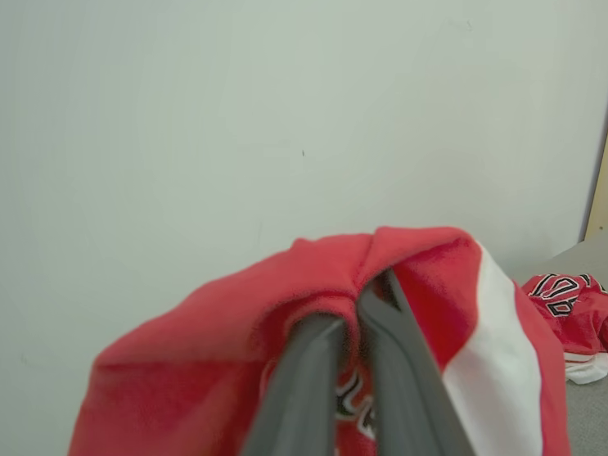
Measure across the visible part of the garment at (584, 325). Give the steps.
Physical span ≈ 13.5 cm
Opposite edges: (559, 274), (607, 372)
Apparent span = √((607 − 559)² + (372 − 274)²) = 109 px
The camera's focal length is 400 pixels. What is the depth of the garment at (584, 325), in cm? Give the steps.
Depth = focal length × physical span ÷ apparent span = 400 × 13.5 ÷ 109 = 49.5 cm
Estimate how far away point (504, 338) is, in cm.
11.3
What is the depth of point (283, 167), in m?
0.642
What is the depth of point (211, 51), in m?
0.525
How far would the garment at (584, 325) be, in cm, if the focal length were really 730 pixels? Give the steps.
Depth = focal length × physical span ÷ apparent span = 730 × 13.5 ÷ 109 = 90.4 cm
